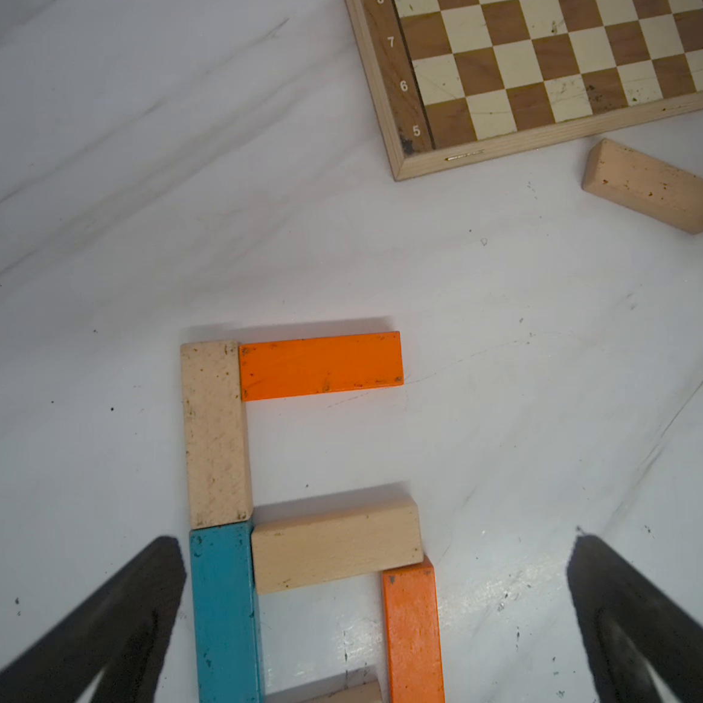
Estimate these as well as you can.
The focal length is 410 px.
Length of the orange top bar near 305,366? About 8.8 cm
